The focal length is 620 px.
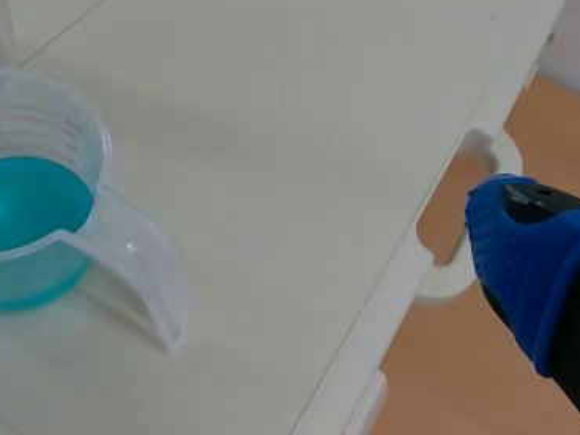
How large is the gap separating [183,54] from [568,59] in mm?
544

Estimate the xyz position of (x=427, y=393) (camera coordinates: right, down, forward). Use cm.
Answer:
(12.2, 15.6, 56.1)

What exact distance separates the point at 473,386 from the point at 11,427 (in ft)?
1.36

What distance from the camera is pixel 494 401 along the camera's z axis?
565mm

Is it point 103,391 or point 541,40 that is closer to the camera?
point 103,391

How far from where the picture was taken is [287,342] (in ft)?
1.07

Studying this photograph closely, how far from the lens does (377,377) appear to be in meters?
0.34

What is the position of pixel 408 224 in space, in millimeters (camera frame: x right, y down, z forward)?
(72, 4, 377)

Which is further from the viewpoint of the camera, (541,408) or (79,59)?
(541,408)

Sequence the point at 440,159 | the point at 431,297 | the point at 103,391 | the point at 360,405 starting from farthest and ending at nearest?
1. the point at 440,159
2. the point at 431,297
3. the point at 360,405
4. the point at 103,391

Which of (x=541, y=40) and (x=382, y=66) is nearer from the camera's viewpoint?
(x=382, y=66)

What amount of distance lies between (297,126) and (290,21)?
95mm

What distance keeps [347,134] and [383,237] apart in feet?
0.24

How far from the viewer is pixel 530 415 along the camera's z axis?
563mm

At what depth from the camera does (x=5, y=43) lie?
349mm

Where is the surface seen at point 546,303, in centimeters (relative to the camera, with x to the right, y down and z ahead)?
(3.8, 1.3, 9.3)

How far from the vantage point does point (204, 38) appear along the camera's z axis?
0.42m

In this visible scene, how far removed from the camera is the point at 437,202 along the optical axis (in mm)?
391

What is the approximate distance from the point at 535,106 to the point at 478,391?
1.224 feet

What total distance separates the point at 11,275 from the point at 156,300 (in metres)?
0.06

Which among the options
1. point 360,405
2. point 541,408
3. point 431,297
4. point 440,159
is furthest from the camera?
point 541,408

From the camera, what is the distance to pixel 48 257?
249mm

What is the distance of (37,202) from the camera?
12.28 inches
